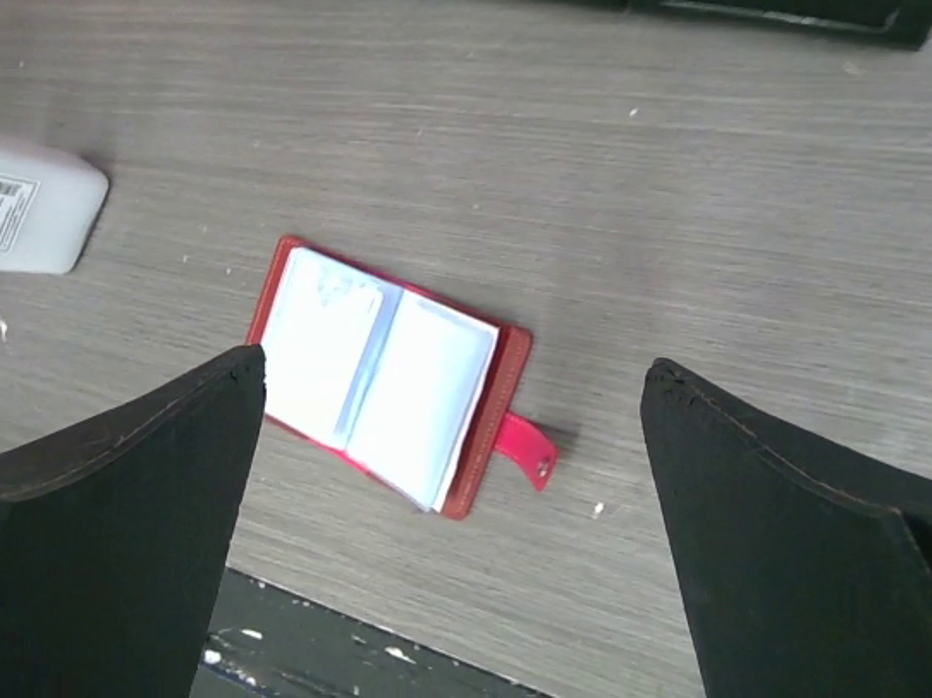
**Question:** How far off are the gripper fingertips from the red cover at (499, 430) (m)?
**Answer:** The gap between the jaw tips and the red cover at (499, 430) is about 0.198 m.

